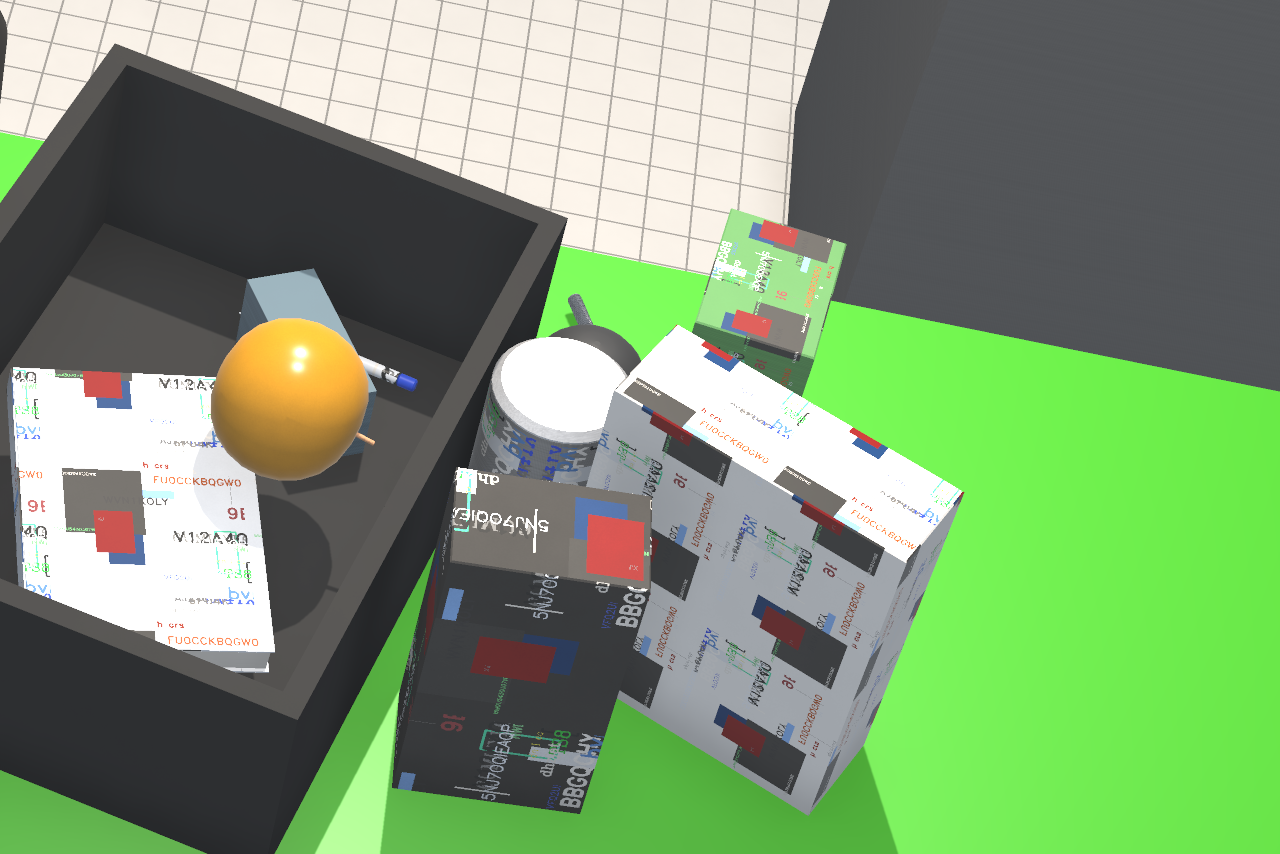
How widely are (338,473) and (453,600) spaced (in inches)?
9.89

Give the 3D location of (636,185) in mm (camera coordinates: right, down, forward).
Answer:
(-3, -217, 3366)

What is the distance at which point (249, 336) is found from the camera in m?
1.873

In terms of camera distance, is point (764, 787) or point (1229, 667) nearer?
point (764, 787)

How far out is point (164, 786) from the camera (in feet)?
5.802

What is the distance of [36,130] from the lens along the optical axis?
325.5 centimetres

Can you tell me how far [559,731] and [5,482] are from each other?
1.085 feet

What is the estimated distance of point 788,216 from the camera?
3370 mm

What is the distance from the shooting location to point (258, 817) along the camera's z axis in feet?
5.779

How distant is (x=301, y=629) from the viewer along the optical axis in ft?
6.220

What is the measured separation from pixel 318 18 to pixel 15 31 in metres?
0.280

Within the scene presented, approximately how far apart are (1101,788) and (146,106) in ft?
2.033

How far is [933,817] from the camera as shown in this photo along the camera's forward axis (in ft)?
6.235

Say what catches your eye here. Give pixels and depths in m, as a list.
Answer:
- box (522, 640): 1.760 m

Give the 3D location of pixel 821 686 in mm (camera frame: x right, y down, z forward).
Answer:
(88, 126, 1824)

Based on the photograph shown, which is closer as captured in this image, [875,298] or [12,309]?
[12,309]

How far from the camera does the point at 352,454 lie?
1.985 m
